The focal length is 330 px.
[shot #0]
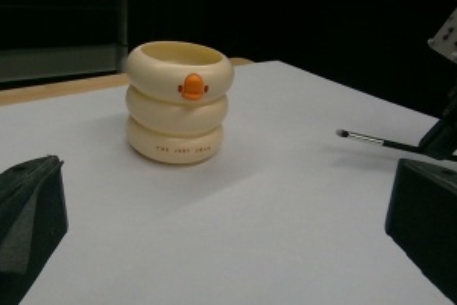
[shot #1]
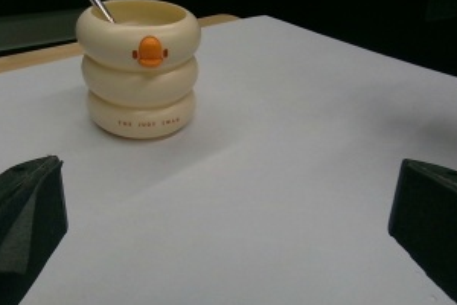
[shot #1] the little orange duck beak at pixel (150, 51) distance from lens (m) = 0.240
